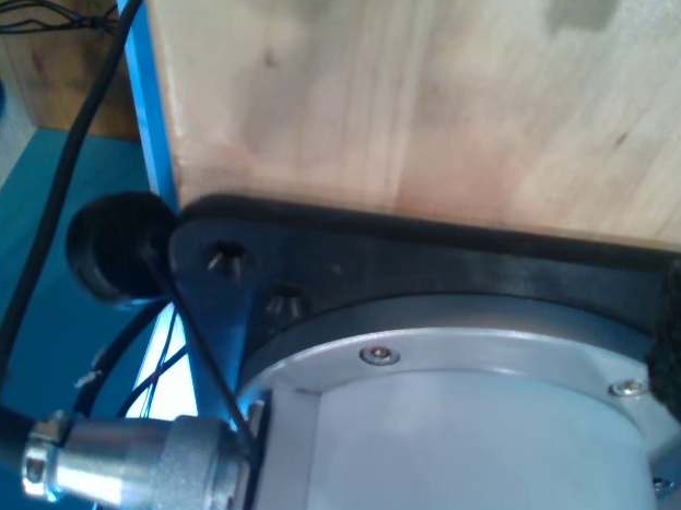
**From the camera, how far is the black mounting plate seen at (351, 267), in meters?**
approx. 0.130 m

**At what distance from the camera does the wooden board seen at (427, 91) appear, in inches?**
approx. 4.1 in

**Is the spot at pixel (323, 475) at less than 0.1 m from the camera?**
no

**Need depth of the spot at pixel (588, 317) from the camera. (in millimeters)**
approx. 133 mm

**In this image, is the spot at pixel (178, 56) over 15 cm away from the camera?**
no

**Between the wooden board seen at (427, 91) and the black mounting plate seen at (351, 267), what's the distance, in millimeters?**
approx. 40 mm

